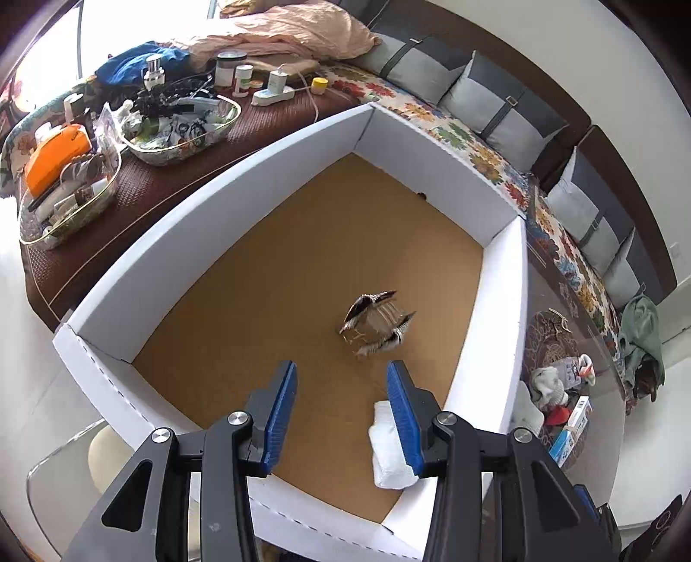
> Work out which of the white-walled box at (302,143) and the folded white cloth at (391,450) is closer to the camera.
the folded white cloth
> Work out which of the spot at (514,297) and the spot at (294,513) is closer to the camera.
the spot at (294,513)
> Work out which of the spot at (527,318) and the spot at (512,333) is closer to the camera.
the spot at (512,333)
> Work out which of the spot at (222,318) and the spot at (503,298) is closer to the camera.
the spot at (222,318)
